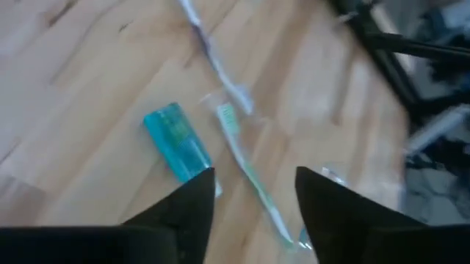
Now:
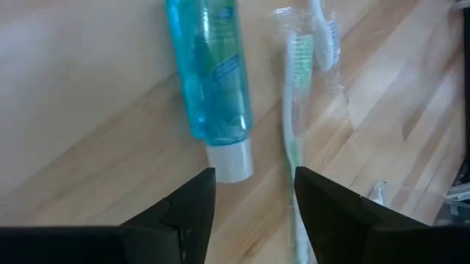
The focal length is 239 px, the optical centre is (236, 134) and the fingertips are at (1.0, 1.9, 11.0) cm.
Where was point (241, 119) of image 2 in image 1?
[205, 165]
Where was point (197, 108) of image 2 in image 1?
[179, 169]
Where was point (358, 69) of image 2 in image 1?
[274, 101]
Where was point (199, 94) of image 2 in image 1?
[177, 161]
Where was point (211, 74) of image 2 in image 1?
[179, 148]
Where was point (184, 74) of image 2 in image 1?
[166, 154]
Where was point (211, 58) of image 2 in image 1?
[175, 140]
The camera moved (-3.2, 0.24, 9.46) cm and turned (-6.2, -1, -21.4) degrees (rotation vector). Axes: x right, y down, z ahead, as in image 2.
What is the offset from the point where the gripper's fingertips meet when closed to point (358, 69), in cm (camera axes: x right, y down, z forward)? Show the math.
Match in image 1: (274, 101)
Lens distortion: small
With the camera's turn undone = (274, 101) rotated by (6.2, 1, 21.4) degrees = (293, 92)
Disparity in x = 293 − 358 = -65 px
Pixels from centre = 293 − 236 = 57 px
Depth = (focal length × move right − pixels from centre × move ahead) / disparity = (239 × (-3.2) − 57 × 9.46) / (-65) = (-764.8 − 539.22) / (-65) = -1304.02 / (-65) = 20.1 cm
Right of the camera = (x − centre x) × depth / focal length = (358 − 236) × 20.1 / 239 = 10.3 cm
Down from the camera = (y − centre y) × depth / focal length = (69 − 134) × 20.1 / 239 = -5.5 cm
Offset = (right, down, depth) − fingertips = (10.3, -5.5, 20.1) − (1.0, 1.9, 11.0) = (9.3, -7.4, 9.1) cm
Would the fingertips close on that exact spot? no
